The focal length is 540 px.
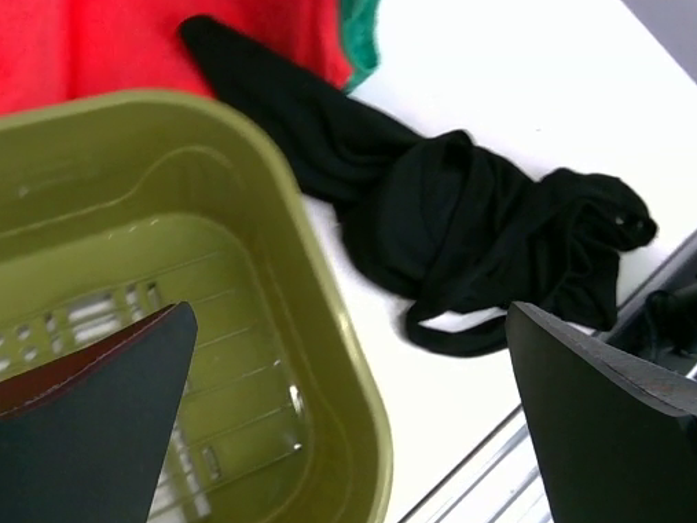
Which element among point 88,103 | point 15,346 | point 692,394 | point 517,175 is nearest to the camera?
point 692,394

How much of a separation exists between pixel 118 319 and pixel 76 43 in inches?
8.54

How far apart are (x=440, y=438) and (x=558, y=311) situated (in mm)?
156

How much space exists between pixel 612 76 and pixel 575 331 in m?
0.58

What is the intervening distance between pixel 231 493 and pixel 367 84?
0.38 meters

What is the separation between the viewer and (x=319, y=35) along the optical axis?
1.269ft

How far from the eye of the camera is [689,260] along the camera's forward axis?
0.54 meters

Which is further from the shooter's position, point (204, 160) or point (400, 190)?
point (400, 190)

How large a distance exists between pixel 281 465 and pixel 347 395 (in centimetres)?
12.5

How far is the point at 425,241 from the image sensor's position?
439mm

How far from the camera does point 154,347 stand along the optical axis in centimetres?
12.4

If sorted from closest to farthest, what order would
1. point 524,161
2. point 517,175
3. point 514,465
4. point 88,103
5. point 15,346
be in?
1. point 88,103
2. point 15,346
3. point 514,465
4. point 517,175
5. point 524,161

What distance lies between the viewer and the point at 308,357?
1.226 ft

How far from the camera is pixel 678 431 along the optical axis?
0.234 ft

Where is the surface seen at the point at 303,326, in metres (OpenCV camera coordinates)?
(-0.030, 0.043, 0.357)

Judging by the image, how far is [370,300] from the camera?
0.46 m

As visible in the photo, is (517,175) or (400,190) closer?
(400,190)

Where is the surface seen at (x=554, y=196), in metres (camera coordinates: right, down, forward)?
(0.180, -0.057, 0.467)

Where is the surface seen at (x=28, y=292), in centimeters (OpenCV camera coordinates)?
(-23.1, 2.2, 38.8)

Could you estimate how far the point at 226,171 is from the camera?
0.34 metres

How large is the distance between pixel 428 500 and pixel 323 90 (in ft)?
1.07

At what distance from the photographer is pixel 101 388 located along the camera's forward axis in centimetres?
9.8

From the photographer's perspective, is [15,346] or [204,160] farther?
[15,346]
